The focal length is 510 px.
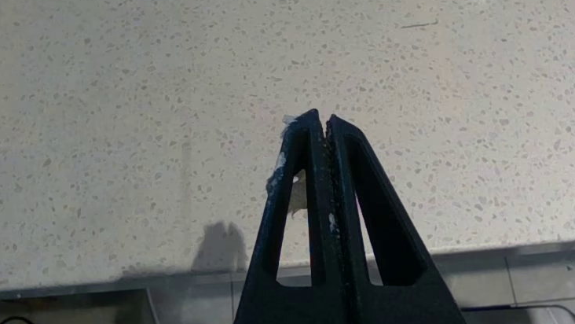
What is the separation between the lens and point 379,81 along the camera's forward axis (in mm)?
331

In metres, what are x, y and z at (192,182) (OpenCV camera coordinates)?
(-0.059, 0.012, 0.309)

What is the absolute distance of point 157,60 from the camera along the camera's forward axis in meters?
0.34

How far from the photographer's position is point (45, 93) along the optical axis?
332mm

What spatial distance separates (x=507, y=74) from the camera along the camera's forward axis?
0.33 m

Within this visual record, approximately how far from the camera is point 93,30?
347 mm

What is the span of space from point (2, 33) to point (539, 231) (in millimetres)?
376

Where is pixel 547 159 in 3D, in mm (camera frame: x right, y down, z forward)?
(160, -2, 312)

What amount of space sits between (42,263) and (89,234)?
0.03m

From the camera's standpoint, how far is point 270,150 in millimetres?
315

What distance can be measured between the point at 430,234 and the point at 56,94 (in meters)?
0.26

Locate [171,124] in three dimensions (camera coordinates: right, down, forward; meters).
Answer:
(-0.075, -0.024, 0.322)

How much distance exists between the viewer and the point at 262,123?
1.054 feet

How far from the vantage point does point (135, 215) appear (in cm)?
30.2

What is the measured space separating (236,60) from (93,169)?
0.12 metres

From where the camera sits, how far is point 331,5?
0.35 metres

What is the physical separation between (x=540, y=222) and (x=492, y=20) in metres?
0.14

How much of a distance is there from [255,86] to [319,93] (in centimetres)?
4.2
